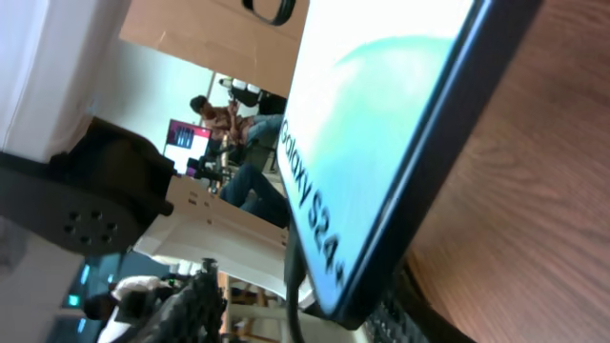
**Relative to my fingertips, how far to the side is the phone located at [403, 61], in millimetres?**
right by 15 millimetres

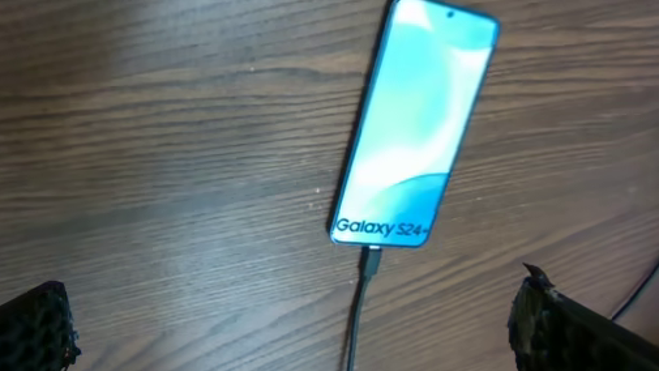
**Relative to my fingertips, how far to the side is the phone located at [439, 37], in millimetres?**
right by 94 millimetres

